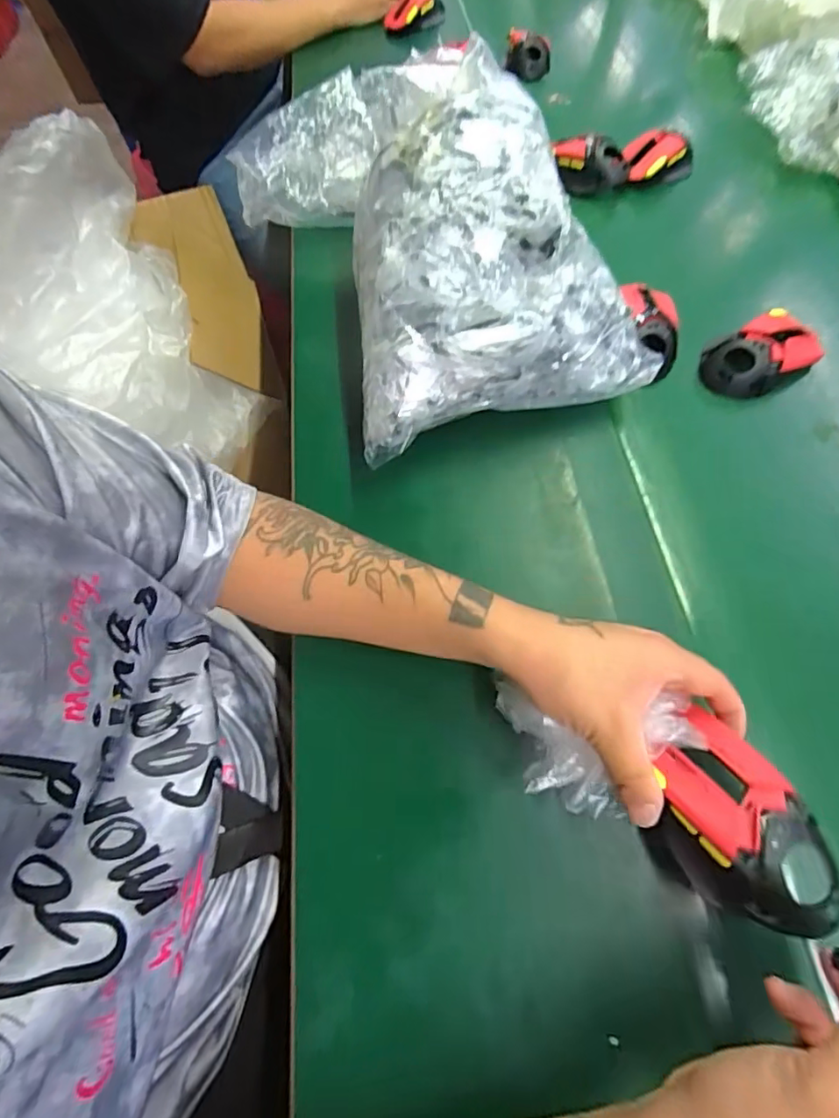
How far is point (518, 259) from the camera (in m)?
0.41
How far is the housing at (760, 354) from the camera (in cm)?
51.3
